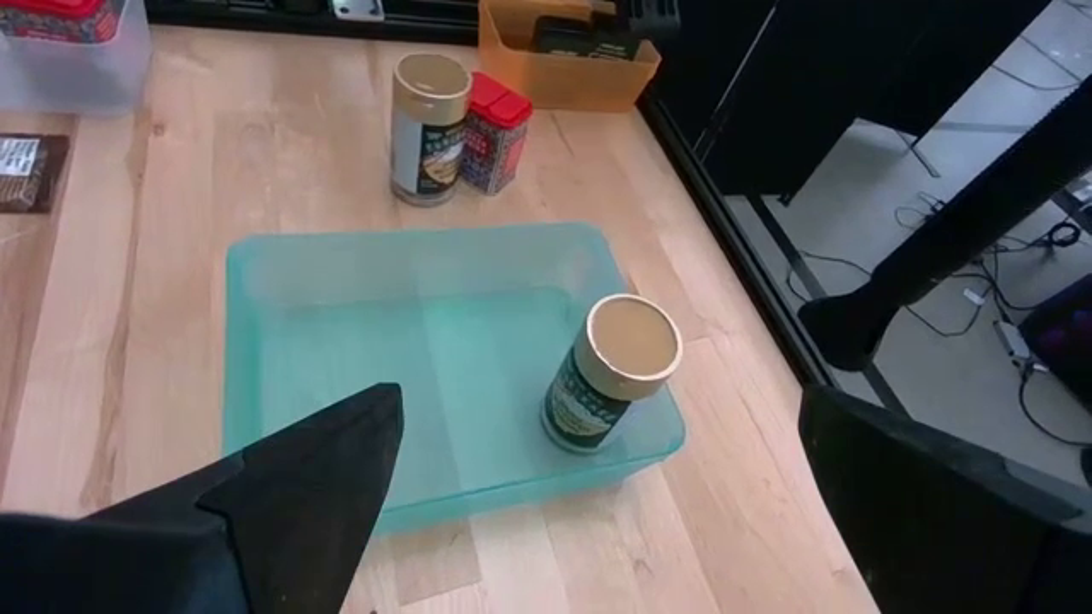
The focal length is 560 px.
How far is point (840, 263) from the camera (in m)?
1.95
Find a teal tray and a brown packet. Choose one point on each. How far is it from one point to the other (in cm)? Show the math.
Teal tray: pixel (441, 312), depth ~ 42.2 cm
Brown packet: pixel (31, 152), depth ~ 40.7 cm
Gap across the image ~ 32.4 cm
Depth gap = 42.2 - 40.7 = 1.5 cm
Distance = sqrt(gap across the image**2 + depth gap**2) = sqrt(32.4**2 + 1.5**2) = 32.4 cm
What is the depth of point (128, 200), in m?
0.41
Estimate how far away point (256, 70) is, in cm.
52.7
